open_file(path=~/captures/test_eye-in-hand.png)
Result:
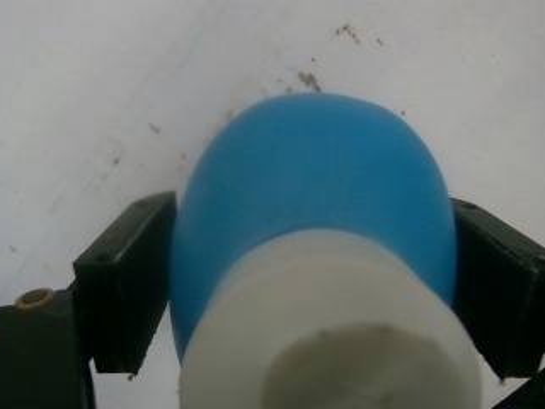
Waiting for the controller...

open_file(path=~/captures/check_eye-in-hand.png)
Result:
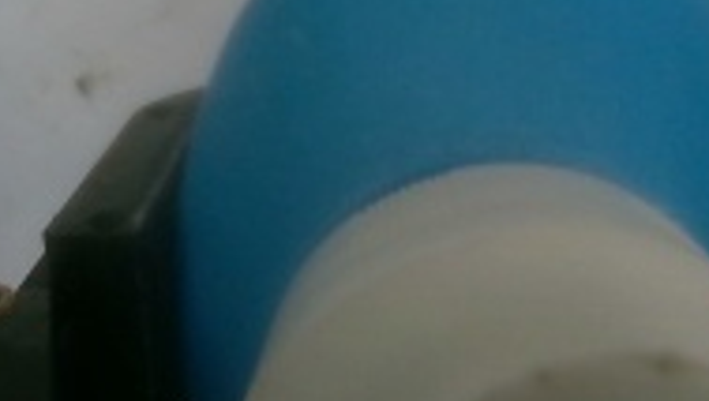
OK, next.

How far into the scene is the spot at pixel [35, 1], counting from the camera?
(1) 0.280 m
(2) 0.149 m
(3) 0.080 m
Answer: 1
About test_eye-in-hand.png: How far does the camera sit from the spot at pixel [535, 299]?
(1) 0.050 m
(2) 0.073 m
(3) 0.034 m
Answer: 2
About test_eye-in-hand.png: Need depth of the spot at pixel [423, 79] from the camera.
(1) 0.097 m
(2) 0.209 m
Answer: 2
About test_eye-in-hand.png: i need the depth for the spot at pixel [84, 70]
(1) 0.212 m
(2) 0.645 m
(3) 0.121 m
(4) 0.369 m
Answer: 1
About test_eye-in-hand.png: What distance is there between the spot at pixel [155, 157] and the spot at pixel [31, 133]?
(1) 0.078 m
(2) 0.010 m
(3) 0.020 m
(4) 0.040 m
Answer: 1
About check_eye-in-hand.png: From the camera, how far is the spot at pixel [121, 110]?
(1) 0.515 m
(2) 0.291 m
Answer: 2
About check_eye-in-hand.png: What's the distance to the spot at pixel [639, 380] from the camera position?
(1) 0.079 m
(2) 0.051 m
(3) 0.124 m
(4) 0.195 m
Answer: 2
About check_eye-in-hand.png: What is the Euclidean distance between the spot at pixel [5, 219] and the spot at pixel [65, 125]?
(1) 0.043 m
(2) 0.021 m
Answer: 1
